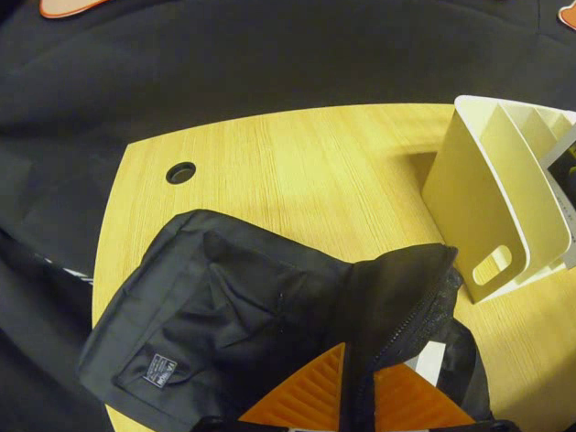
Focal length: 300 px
The z-distance from the camera to pixel (544,151) is twelve inches.
The camera sees the schoolbag at (241,323) at a depth of twelve inches.
The range from the camera to the wooden table at (314,167) is twenty inches.
Comparing pixel (292,313) and pixel (320,178), the more distant object is pixel (320,178).
Pixel (354,41) sits seventeen inches from the camera.
The picture puts pixel (410,312) at a depth of five inches.
From the viewpoint of this photo, pixel (211,329) is eleven inches away.
